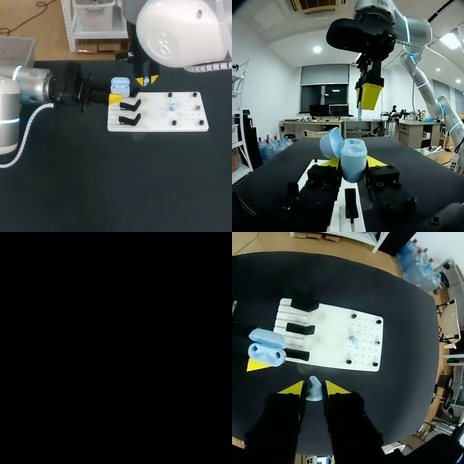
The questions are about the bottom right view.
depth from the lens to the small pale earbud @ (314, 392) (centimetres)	9.7
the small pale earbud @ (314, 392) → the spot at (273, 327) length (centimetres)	24.0
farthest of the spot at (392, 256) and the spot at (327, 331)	spot at (392, 256)
